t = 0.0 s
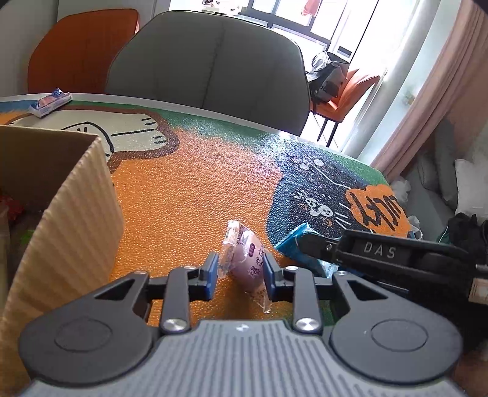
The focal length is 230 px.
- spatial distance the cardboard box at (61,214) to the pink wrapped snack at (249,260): 110 millimetres
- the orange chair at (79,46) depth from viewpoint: 467 millimetres
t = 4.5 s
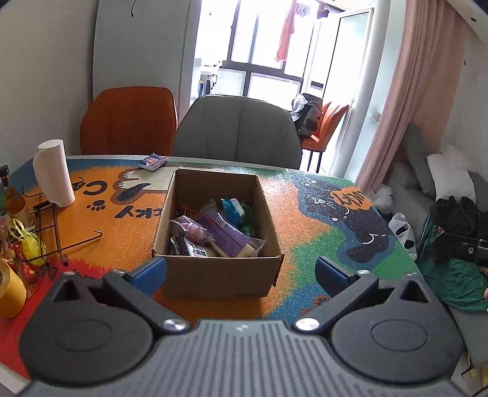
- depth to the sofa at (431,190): 1501 millimetres
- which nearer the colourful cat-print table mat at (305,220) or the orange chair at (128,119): the colourful cat-print table mat
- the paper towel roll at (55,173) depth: 342 millimetres
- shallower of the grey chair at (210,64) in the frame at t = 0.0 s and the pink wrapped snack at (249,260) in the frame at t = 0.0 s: the pink wrapped snack
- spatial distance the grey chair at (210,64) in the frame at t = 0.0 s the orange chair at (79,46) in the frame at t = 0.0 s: 503 millimetres
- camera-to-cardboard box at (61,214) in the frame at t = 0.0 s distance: 71 millimetres
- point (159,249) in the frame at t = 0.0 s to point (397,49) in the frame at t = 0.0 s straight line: 1880 millimetres
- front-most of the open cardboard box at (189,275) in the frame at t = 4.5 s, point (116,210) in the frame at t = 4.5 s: the open cardboard box at (189,275) in the frame at t = 4.5 s
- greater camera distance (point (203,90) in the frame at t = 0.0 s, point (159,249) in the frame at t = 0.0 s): point (203,90) in the frame at t = 0.0 s
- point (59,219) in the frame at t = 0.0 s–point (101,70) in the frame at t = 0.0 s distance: 733 millimetres
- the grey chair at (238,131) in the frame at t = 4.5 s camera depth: 834 millimetres
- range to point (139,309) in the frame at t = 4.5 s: 65 millimetres
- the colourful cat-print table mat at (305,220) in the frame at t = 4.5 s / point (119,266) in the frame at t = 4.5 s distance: 392 millimetres
